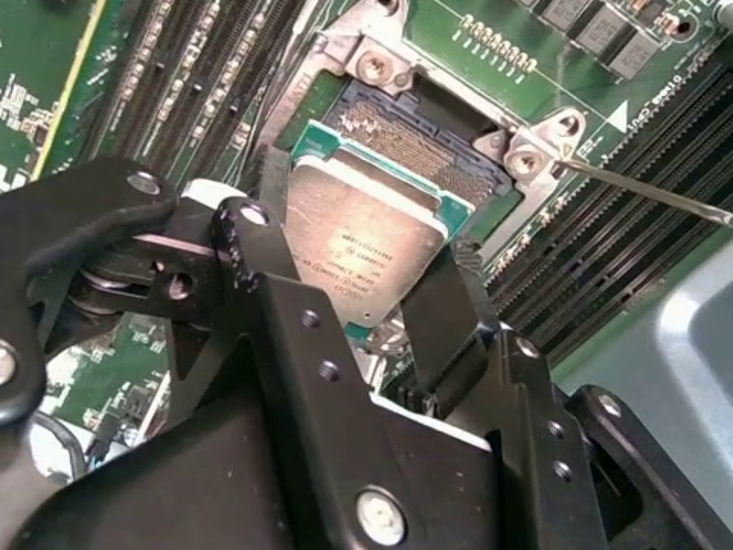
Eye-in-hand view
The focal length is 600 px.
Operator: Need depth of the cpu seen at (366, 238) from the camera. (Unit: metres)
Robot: approximately 0.147 m
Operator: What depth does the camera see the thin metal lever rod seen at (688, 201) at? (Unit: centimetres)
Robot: approximately 11.9 cm
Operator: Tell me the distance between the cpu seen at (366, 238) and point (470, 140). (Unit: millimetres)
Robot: approximately 39 mm
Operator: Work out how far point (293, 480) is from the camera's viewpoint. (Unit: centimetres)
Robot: approximately 6.7 cm
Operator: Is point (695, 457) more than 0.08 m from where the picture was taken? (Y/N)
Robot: Y
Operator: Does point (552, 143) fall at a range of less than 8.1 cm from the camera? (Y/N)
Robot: N
